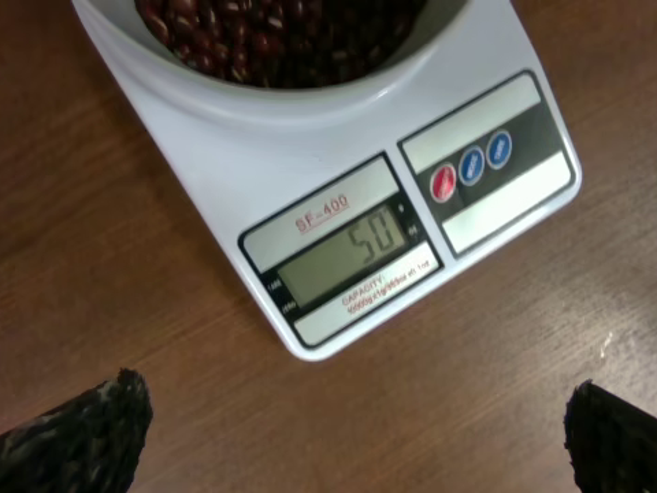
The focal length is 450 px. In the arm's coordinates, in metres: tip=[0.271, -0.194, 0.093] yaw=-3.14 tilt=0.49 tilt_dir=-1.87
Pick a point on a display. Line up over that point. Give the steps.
Display: pixel (355, 248)
Spot straight below the gripper: (330, 331)
Error right in the image ≈ 0.009 m
Error up in the image ≈ 0.034 m
Image right, in the arm's axes = (cos(yaw), sin(yaw)) = (cos(-3.14), sin(-3.14)) = (-1.000, -0.002)
Image up, in the arm's axes = (-sin(yaw), cos(yaw)) = (0.002, -1.000)
Move = error right * image right + error up * image up = 0.009 * (-1.000, -0.002) + 0.034 * (0.002, -1.000) = (-0.009, -0.034) m
New position = tip + move = (0.271, -0.194) + (-0.009, -0.034) = (0.262, -0.228) m
Length of the move = sqrt((-0.009)^2 + (-0.034)^2) = 0.035 m
Lined up to begin with (within 0.02 m)? 0.035 >= 0.02, so no
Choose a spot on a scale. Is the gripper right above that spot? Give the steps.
Scale: pixel (357, 203)
Spot straight below the gripper: (330, 331)
Error right in the image ≈ 0.010 m
Error up in the image ≈ 0.052 m
Image right, in the arm's axes = (cos(yaw), sin(yaw)) = (cos(-3.14), sin(-3.14)) = (-1.000, -0.002)
Image up, in the arm's axes = (-sin(yaw), cos(yaw)) = (0.002, -1.000)
Move = error right * image right + error up * image up = 0.010 * (-1.000, -0.002) + 0.052 * (0.002, -1.000) = (-0.010, -0.052) m
New position = tip + move = (0.271, -0.194) + (-0.010, -0.052) = (0.261, -0.246) m
Length of the move = sqrt((-0.010)^2 + (-0.052)^2) = 0.053 m
Lined up (within 0.02 m)? 0.053 >= 0.02, so no
